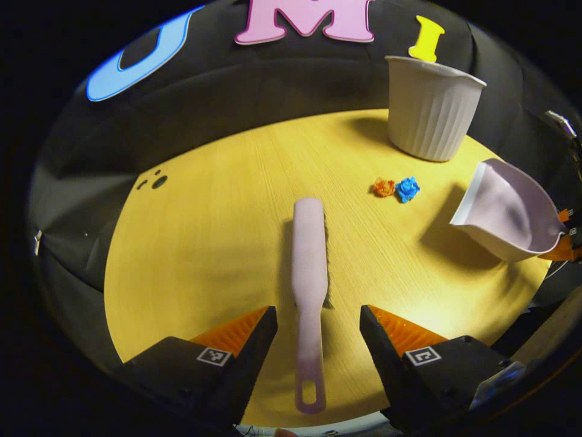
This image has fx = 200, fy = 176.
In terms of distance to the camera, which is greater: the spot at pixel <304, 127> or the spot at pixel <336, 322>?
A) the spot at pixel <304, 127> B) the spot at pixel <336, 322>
A

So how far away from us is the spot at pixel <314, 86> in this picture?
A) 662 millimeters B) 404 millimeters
B

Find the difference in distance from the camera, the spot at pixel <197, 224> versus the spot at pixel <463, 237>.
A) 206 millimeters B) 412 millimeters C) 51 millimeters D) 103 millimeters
D

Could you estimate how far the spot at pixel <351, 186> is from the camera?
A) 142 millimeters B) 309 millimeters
B

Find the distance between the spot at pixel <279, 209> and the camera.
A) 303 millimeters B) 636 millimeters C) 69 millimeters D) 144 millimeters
A

